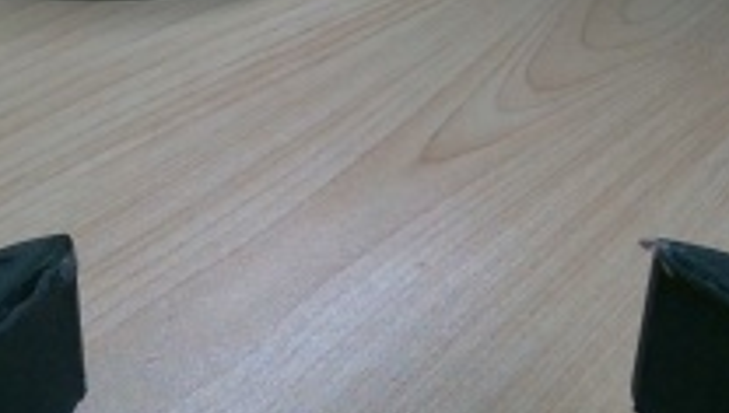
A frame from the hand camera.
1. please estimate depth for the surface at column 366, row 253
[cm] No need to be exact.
Around 17 centimetres.
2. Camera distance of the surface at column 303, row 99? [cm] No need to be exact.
Around 20 centimetres.
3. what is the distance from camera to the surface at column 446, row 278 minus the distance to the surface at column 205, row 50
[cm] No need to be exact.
Around -5 centimetres.
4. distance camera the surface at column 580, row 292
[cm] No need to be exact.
Around 17 centimetres.
